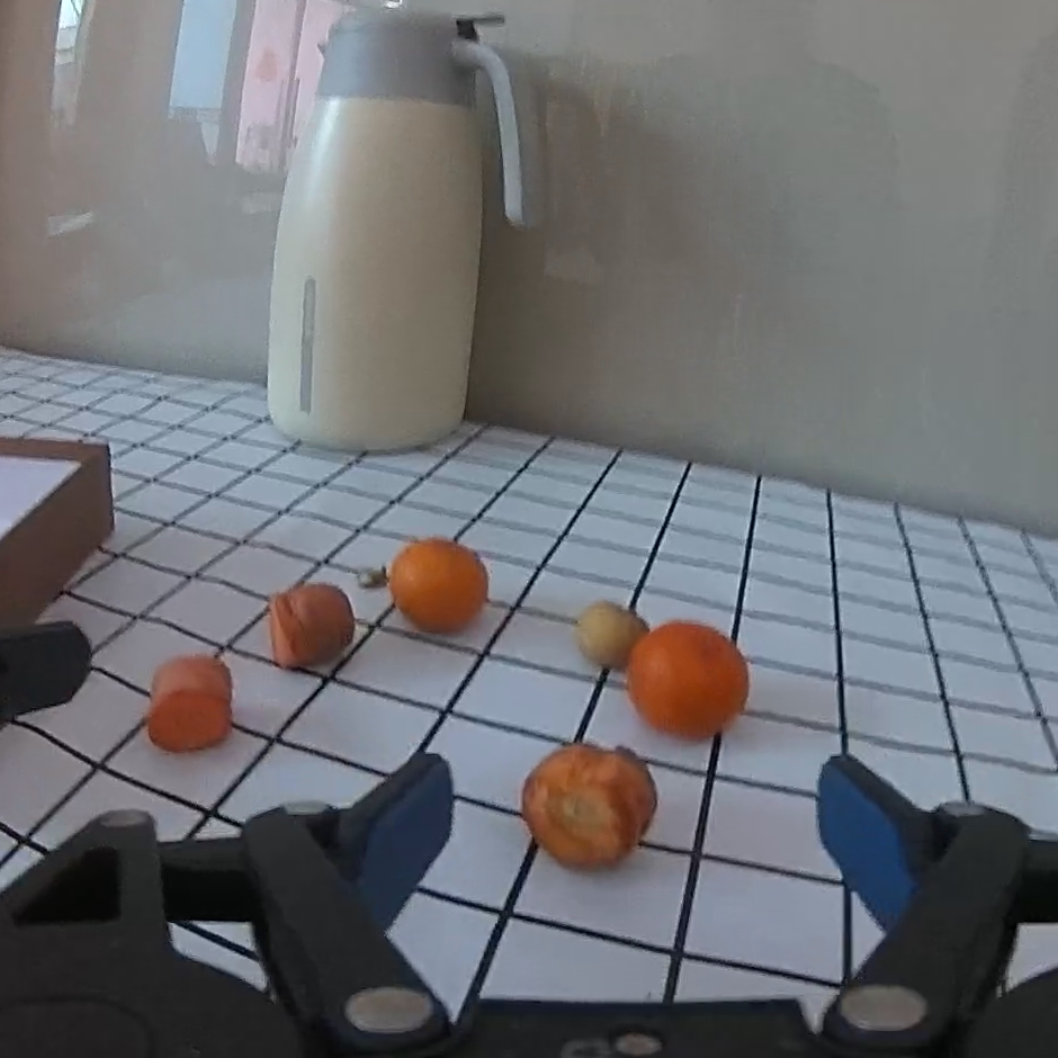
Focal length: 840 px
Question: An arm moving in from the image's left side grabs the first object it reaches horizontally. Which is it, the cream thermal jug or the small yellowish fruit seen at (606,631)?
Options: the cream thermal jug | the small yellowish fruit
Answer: the cream thermal jug

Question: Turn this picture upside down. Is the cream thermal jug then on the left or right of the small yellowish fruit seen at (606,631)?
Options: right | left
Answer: right

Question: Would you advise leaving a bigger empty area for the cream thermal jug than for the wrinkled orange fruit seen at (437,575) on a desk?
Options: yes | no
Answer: yes

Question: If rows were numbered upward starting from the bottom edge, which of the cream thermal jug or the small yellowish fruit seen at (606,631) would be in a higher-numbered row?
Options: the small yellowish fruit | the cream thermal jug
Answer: the cream thermal jug

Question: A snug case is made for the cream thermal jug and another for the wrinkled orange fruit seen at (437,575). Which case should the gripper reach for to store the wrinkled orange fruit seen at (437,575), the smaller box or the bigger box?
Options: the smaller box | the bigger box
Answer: the smaller box

